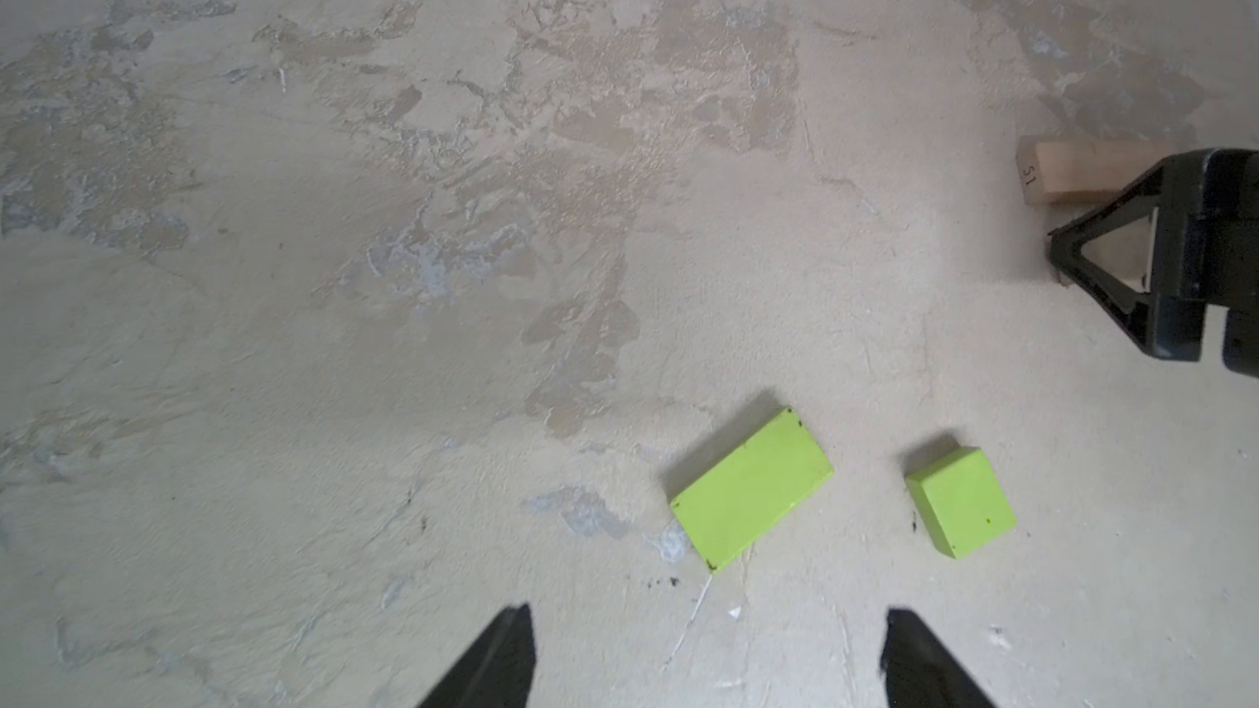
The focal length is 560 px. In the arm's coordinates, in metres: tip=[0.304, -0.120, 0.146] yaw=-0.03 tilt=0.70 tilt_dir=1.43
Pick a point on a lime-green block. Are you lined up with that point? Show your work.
Lime-green block: pixel (776, 469)
Going straight down, the gripper lands at: (674, 494)
Offset right in the picture ≈ 0.040 m
Offset up in the picture ≈ 0.008 m
Picture right, in the arm's axes = (cos(yaw), sin(yaw)) = (cos(-0.03), sin(-0.03)) = (1.000, -0.030)
Picture up, in the arm's axes = (-sin(yaw), cos(yaw)) = (0.030, 1.000)
Move = offset right × picture right + offset up × picture up = 0.040 × (1.000, -0.030) + 0.008 × (0.030, 1.000) = (0.040, 0.007) m
New position = tip + move = (0.304, -0.120) + (0.040, 0.007) = (0.344, -0.113) m
Distance to move = √(0.040² + 0.007²) = 0.041 m
Lined up (within 0.02 m)? 0.041 ≥ 0.02, so no
